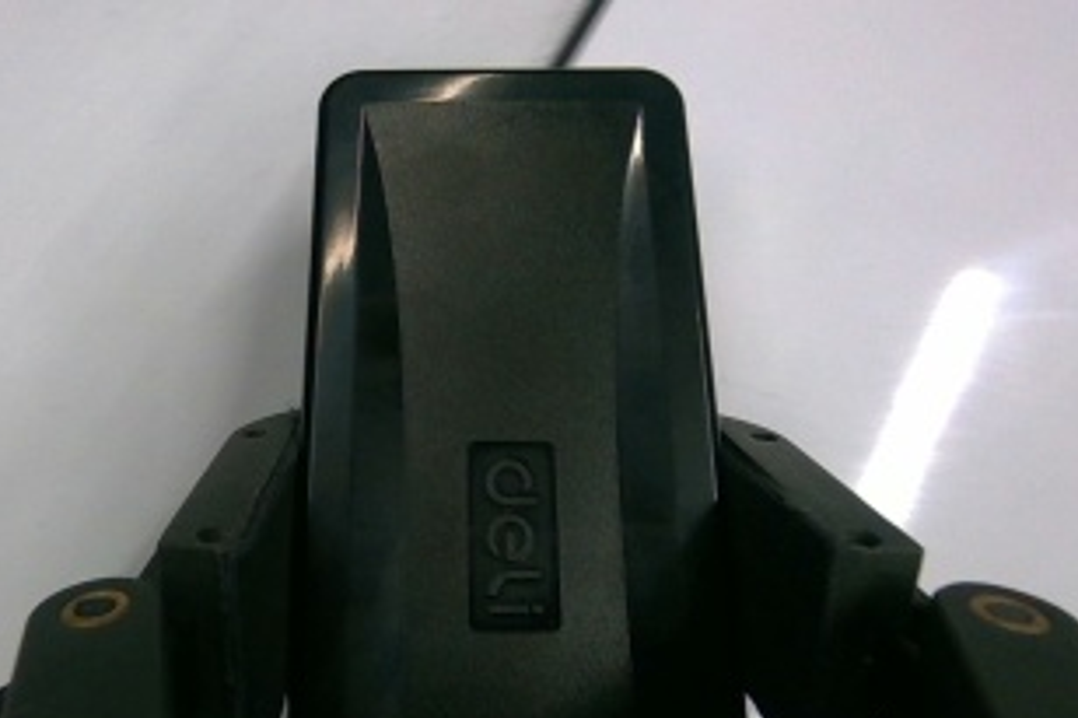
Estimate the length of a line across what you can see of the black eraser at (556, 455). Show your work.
True size ~ 4.3 cm
Edge pixels: (306, 455), (712, 455)
Size in pixels = 712 - 306 = 406 px
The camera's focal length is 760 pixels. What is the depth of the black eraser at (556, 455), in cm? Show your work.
Distance from the camera = focal length * true size / size in pixels = 760 * 4.3 / 406 = 8.0 cm
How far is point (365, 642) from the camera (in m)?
0.07
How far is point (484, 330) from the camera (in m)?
0.08
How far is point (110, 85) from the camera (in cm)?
14.8
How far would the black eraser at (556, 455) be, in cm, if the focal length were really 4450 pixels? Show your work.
Distance from the camera = focal length * true size / size in pixels = 4450 * 4.3 / 406 = 47.1 cm
